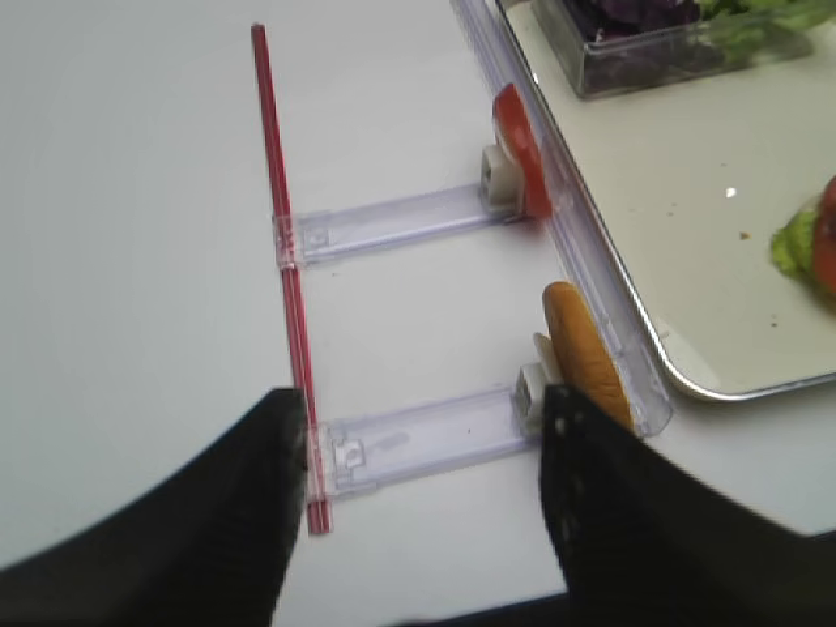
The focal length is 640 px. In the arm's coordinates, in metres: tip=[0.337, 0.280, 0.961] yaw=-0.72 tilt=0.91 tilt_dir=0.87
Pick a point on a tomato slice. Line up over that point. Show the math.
Tomato slice: at (510, 110)
Where the gripper would land: (432, 572)
Error right in the picture: about 0.050 m
Error up in the picture: about 0.236 m
Picture right, in the arm's axes = (cos(yaw), sin(yaw)) = (cos(-0.72), sin(-0.72)) = (0.752, -0.659)
Picture up, in the arm's axes = (-sin(yaw), cos(yaw)) = (0.659, 0.752)
Move = error right * picture right + error up * picture up = 0.050 * (0.752, -0.659) + 0.236 * (0.659, 0.752) = (0.193, 0.145) m
New position = tip + move = (0.337, 0.280) + (0.193, 0.145) = (0.530, 0.425) m
Length of the move = sqrt(0.193^2 + 0.145^2) = 0.241 m
Lined up before the move (within 0.02 m)? 0.241 >= 0.02, so no
